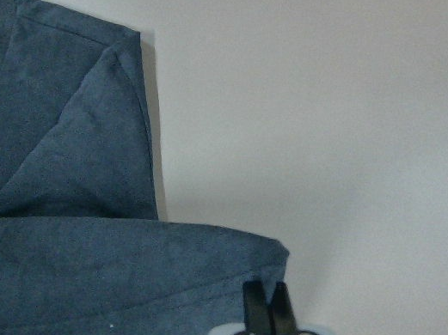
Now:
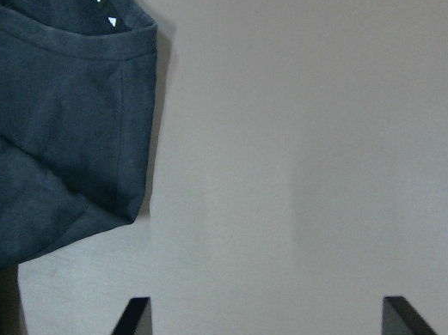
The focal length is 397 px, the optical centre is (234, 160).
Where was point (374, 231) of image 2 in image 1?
[297, 212]
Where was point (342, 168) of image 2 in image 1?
[269, 165]
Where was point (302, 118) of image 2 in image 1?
[235, 127]
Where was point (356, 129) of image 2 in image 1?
[278, 132]
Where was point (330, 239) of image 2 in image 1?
[262, 221]
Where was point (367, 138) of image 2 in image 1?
[287, 139]
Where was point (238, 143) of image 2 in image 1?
[185, 151]
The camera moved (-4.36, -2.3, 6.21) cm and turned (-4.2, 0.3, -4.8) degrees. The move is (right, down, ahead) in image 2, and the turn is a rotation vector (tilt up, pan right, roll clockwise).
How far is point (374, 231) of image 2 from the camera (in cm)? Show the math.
In image 1: (297, 212)
Lens distortion: small
Without the rotation = (297, 212) rotated by (4.2, -0.3, 4.8) degrees = (291, 188)
Disparity in x = 291 − 374 = -83 px
Pixels from centre = 291 − 234 = 57 px
Depth = (focal length × move right − pixels from centre × move ahead) / disparity = (397 × (-4.36) − 57 × 6.21) / (-83) = (-1730.92 − 353.97) / (-83) = -2084.89 / (-83) = 25.1 cm
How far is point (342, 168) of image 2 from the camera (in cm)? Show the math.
In image 1: (269, 165)
Lens distortion: small
Without the rotation = (269, 165) rotated by (4.2, -0.3, 4.8) degrees = (268, 139)
Disparity in x = 268 − 342 = -74 px
Pixels from centre = 268 − 234 = 34 px
Depth = (focal length × move right − pixels from centre × move ahead) / disparity = (397 × (-4.36) − 34 × 6.21) / (-74) = (-1730.92 − 211.14) / (-74) = -1942.06 / (-74) = 26.2 cm
